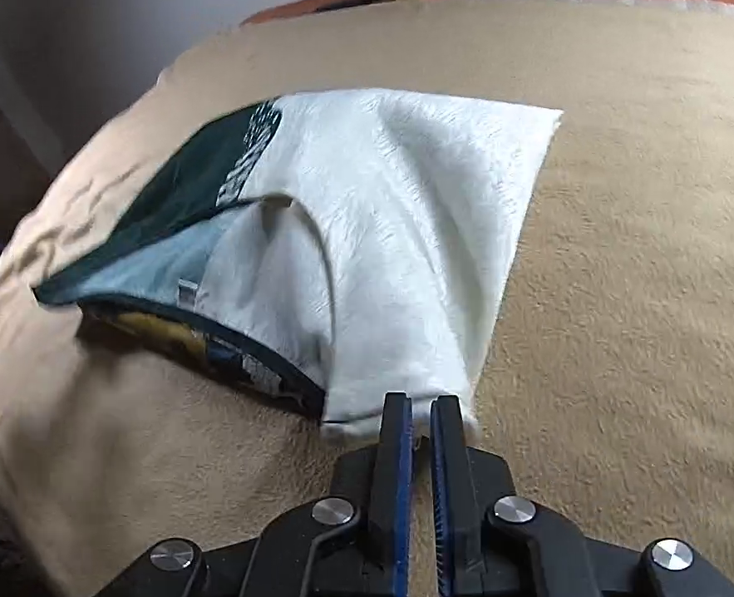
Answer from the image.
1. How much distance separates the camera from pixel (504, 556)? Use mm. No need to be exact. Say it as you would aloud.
Seventy-three millimetres
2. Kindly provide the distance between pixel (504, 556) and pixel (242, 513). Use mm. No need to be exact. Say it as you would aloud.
One hundred thirty-five millimetres
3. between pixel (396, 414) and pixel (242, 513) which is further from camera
Pixel (242, 513)
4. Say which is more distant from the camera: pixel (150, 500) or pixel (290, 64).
Pixel (290, 64)
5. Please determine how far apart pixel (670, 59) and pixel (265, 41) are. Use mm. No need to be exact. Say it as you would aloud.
Four hundred thirty-four millimetres
